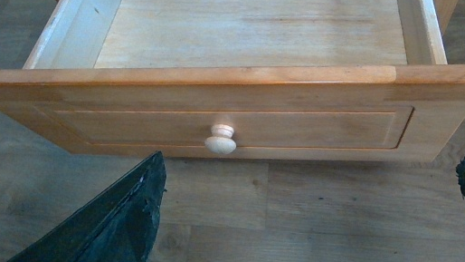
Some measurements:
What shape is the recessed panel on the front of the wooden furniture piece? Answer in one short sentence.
The recessed panel is a long rectangle.
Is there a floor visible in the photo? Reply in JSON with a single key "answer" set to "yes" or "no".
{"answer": "yes"}
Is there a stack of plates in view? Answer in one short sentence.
No, there are no plates in view.
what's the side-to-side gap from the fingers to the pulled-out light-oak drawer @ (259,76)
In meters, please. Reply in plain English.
0.020 meters to the left, roughly.
